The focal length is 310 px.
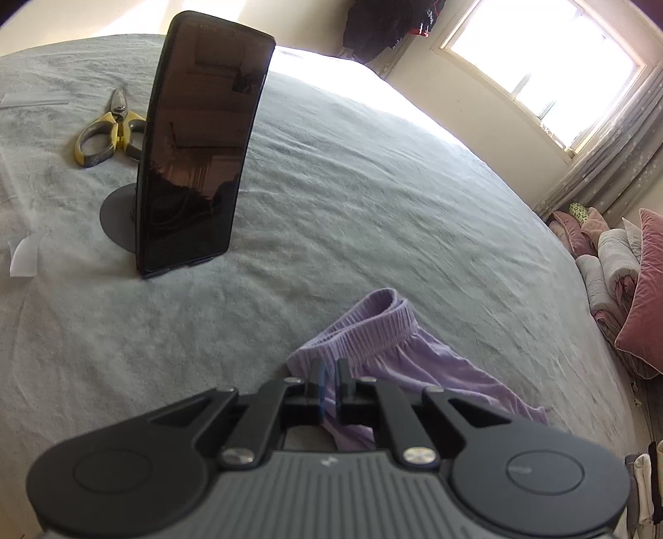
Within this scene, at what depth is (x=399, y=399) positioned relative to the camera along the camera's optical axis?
88mm

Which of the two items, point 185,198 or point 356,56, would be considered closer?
point 185,198

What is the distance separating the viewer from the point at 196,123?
0.495 ft

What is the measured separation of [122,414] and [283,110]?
489mm

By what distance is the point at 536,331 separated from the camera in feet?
1.406

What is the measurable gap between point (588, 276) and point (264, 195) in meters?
1.423

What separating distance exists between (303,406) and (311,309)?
13.5 cm

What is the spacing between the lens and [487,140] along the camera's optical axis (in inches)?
80.34

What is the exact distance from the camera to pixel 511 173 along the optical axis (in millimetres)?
2069

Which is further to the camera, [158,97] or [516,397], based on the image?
[516,397]

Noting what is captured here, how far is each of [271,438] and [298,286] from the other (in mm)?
169

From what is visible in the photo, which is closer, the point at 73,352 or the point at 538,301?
the point at 73,352

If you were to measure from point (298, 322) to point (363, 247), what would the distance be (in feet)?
0.412

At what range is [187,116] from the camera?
14.4cm

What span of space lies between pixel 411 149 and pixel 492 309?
473 mm

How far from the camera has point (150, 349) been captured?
0.148m

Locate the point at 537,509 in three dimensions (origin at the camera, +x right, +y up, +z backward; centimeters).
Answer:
(3.8, -4.0, -3.6)

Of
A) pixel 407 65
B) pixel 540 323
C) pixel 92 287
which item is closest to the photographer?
pixel 92 287

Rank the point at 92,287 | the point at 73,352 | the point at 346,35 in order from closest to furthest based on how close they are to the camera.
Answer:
the point at 73,352 < the point at 92,287 < the point at 346,35

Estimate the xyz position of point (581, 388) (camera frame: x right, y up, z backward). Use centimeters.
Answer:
(47.7, -18.2, -42.2)

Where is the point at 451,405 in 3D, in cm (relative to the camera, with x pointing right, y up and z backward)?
(3.4, -3.2, -7.8)

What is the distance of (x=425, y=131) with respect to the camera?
0.946m

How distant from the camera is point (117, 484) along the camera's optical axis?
0.043 meters
